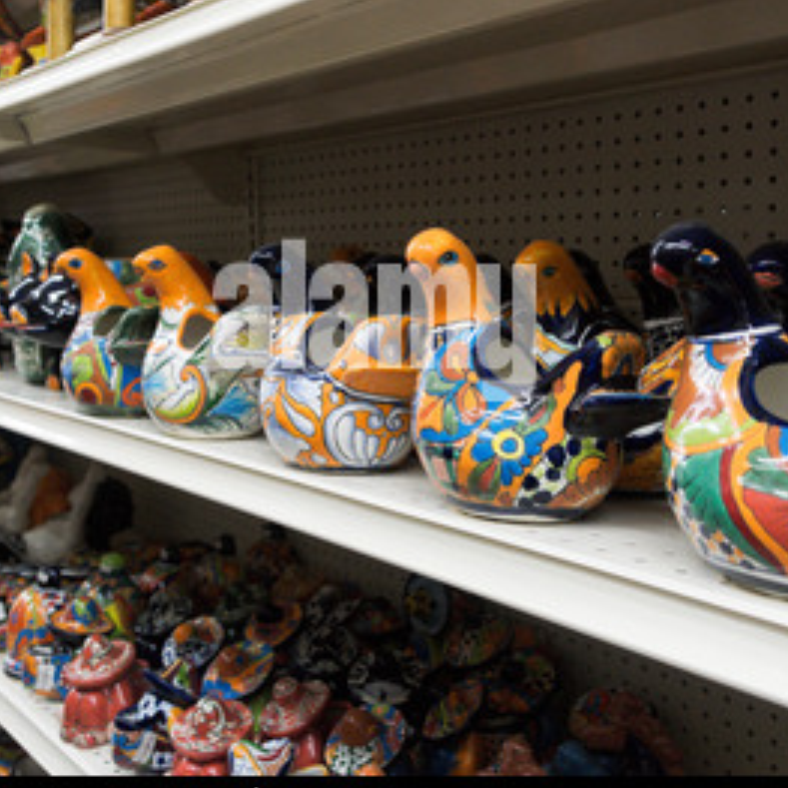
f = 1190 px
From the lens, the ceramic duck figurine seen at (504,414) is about 82.0 centimetres away.
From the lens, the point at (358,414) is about 95.1 centimetres away.
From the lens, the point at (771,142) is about 102.3 centimetres away.
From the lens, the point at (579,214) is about 117.3 centimetres away.
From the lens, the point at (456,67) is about 115.4 centimetres away.
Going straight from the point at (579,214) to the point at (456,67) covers 18.7 centimetres.
